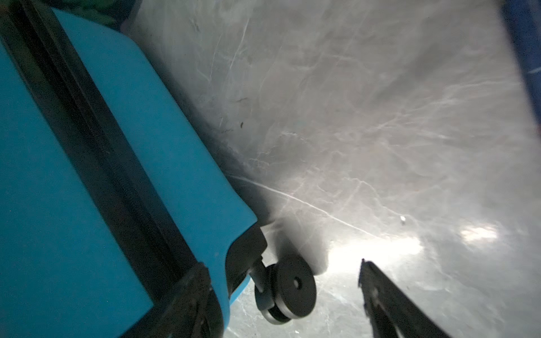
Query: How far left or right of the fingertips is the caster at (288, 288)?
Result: 10 mm right
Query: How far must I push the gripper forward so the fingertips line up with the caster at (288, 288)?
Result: about 59 mm
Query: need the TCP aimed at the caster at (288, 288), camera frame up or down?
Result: down
